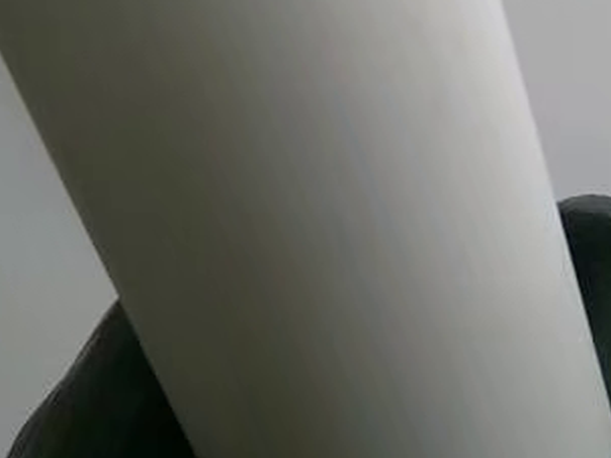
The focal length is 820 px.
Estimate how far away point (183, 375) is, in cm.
6.1
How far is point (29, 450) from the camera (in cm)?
6.4
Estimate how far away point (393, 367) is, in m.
0.056
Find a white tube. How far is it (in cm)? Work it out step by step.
Location: (411, 333)
Edges: (97, 246), (511, 47)
Size in the image = sqrt((511 - 97)^2 + (246 - 47)^2) = 459 px
Real size ≈ 3.4 cm
Depth = focal length * real size / size in the image = 820 * 3.4 / 459 = 6.1 cm
